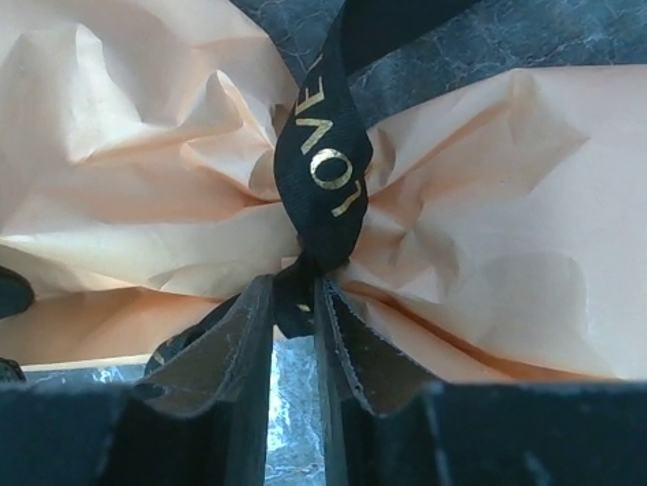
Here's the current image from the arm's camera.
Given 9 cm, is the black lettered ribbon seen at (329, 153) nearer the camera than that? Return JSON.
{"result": false}
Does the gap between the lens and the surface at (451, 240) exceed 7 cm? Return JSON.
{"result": true}
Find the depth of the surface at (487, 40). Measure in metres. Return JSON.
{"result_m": 0.165}
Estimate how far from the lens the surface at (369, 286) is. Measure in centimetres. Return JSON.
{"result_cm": 16.0}
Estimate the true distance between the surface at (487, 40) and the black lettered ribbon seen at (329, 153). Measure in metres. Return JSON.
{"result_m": 0.073}
